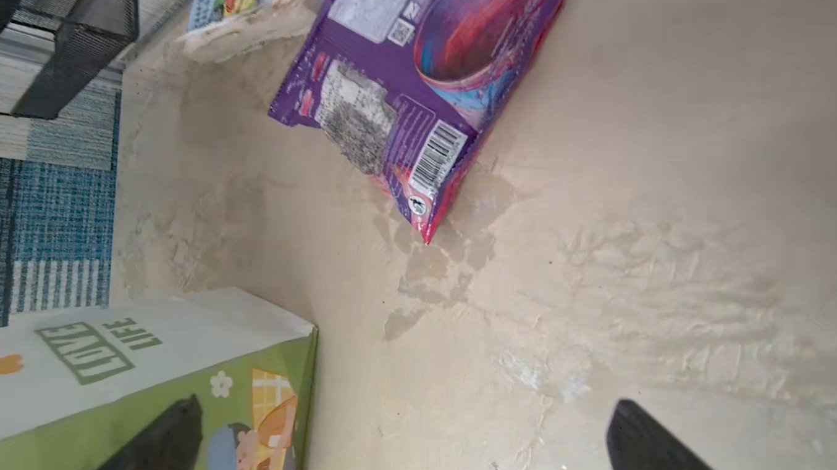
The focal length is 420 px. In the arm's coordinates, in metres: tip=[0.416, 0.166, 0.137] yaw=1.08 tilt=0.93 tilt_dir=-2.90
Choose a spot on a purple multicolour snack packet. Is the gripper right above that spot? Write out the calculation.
Purple multicolour snack packet: at (429, 32)
Where the gripper would land: (580, 351)
Error right in the picture ≈ -0.054 m
Error up in the picture ≈ 0.147 m
Picture right, in the arm's axes = (cos(yaw), sin(yaw)) = (cos(1.08), sin(1.08)) = (0.471, 0.882)
Picture up, in the arm's axes = (-sin(yaw), cos(yaw)) = (-0.882, 0.471)
Move = error right · picture right + error up · picture up = -0.054 · (0.471, 0.882) + 0.147 · (-0.882, 0.471) = (-0.155, 0.022) m
New position = tip + move = (0.416, 0.166) + (-0.155, 0.022) = (0.261, 0.188) m
Length of the move = √((-0.155)² + 0.022²) = 0.157 m
Lined up (within 0.02 m)? 0.157 ≥ 0.02, so no
